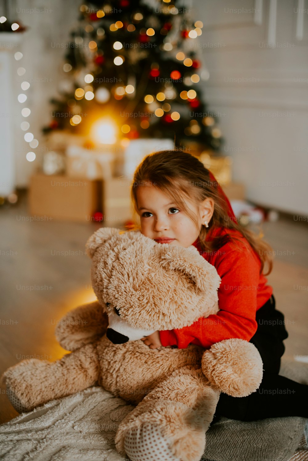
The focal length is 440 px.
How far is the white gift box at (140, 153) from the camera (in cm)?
280.3
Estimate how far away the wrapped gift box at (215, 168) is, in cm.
310.2
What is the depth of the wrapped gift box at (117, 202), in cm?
279.9
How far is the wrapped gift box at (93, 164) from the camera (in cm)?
281.2
